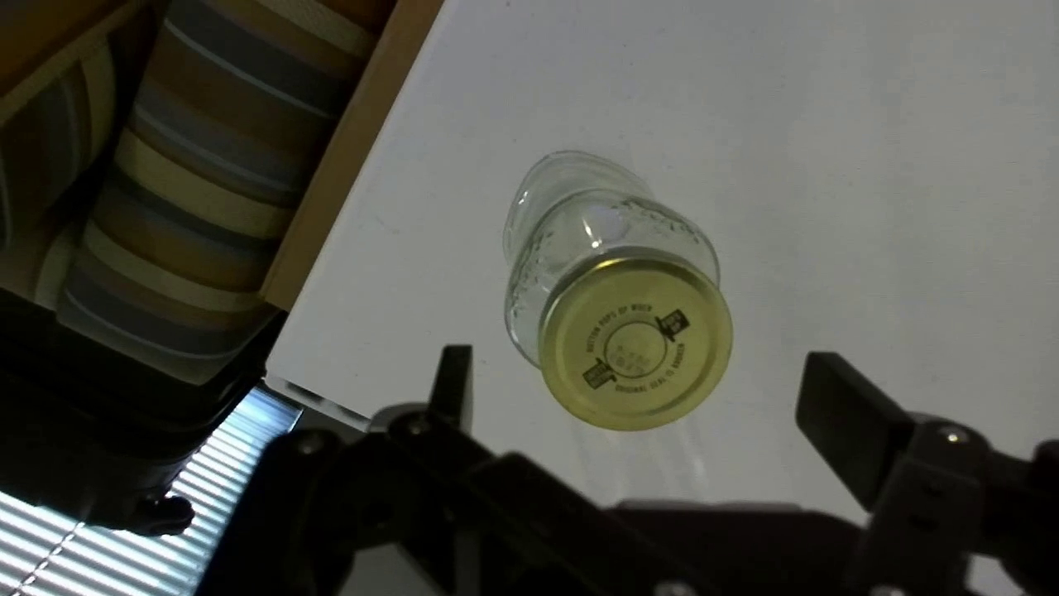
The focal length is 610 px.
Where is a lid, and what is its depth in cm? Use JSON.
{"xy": [638, 319], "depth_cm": 19.6}
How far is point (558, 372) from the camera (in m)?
0.201
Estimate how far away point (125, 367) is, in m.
0.603
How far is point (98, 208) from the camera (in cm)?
40.9
